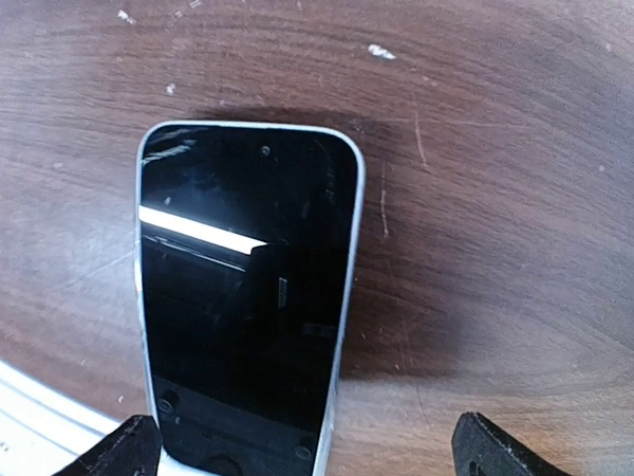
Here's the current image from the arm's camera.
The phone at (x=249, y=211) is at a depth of 10.5 centimeters.
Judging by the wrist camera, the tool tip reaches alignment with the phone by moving up.
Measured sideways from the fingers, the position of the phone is 1.7 centimeters left.
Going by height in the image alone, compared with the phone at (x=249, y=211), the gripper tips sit lower.
